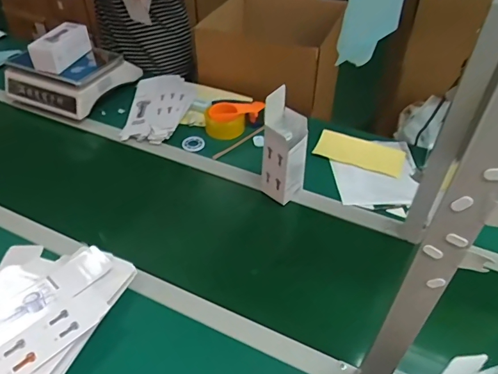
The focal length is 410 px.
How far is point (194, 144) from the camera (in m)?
1.064
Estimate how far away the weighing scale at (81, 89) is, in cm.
120.9
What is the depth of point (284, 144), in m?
0.835
